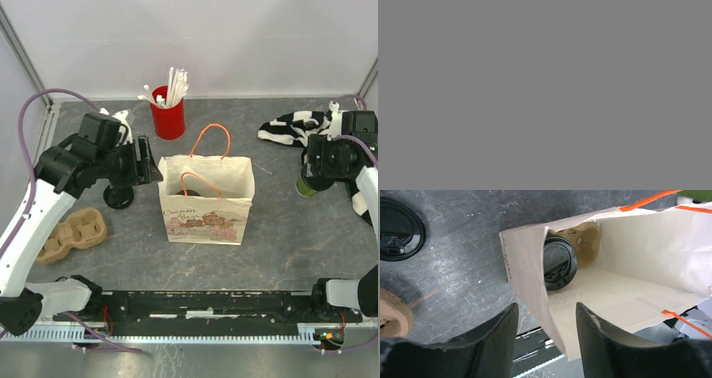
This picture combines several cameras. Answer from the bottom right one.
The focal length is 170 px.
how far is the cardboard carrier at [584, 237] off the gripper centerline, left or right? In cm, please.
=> right 8.9
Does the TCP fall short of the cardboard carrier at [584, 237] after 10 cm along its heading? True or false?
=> true
